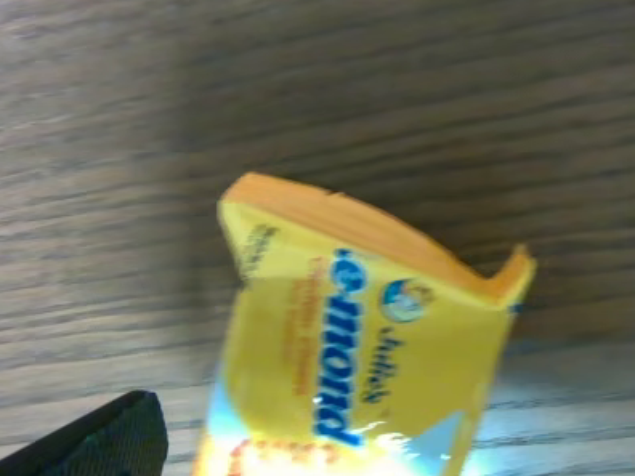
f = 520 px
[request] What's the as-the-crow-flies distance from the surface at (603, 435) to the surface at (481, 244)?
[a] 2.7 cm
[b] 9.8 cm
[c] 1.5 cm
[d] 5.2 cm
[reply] d
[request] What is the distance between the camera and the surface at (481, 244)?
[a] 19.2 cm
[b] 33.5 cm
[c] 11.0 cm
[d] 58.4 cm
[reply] c
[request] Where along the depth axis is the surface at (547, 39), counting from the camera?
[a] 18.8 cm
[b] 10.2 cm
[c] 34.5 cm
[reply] b
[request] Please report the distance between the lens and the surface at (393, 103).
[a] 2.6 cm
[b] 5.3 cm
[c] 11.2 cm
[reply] c
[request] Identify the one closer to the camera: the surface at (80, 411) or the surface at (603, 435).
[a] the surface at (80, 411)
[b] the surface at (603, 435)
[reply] b
